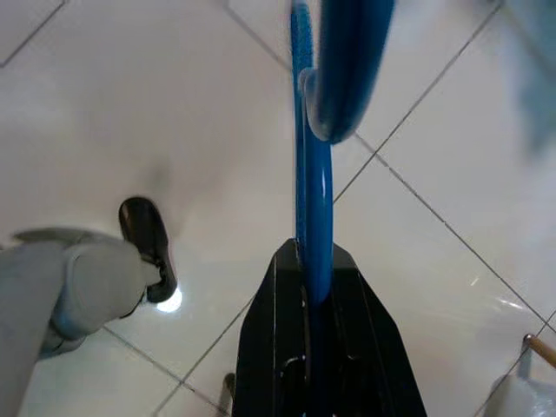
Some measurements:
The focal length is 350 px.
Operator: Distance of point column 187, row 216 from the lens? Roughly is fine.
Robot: approx. 60 centimetres
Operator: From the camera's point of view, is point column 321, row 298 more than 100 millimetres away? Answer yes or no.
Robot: no
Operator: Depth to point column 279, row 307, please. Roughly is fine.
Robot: approx. 7 centimetres
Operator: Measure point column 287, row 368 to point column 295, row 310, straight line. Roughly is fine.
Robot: approx. 1 centimetre
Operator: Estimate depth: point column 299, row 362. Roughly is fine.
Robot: approx. 6 centimetres
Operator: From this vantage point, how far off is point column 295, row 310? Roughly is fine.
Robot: approx. 7 centimetres
